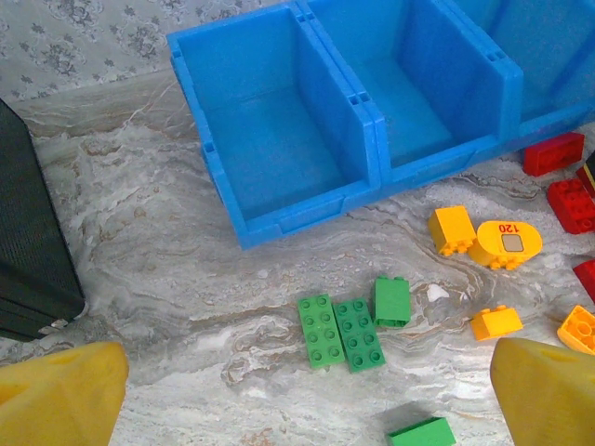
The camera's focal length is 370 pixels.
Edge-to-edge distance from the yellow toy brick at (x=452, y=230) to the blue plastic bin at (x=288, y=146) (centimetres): 6.1 cm
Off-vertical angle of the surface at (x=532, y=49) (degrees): 2°
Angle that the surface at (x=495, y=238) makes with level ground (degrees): 2°
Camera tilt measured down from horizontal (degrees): 63°
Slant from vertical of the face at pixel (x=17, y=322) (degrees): 0°
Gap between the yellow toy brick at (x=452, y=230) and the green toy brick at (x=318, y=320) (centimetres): 12.6 cm
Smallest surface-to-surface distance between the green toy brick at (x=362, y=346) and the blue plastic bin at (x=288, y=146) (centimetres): 8.2 cm
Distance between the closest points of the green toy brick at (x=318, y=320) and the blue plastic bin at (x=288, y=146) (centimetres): 6.4 cm
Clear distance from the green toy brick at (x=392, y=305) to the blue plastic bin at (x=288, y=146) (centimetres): 7.5 cm
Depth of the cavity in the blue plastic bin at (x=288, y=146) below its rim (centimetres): 10.9 cm
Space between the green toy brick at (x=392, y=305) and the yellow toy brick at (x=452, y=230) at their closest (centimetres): 5.9 cm
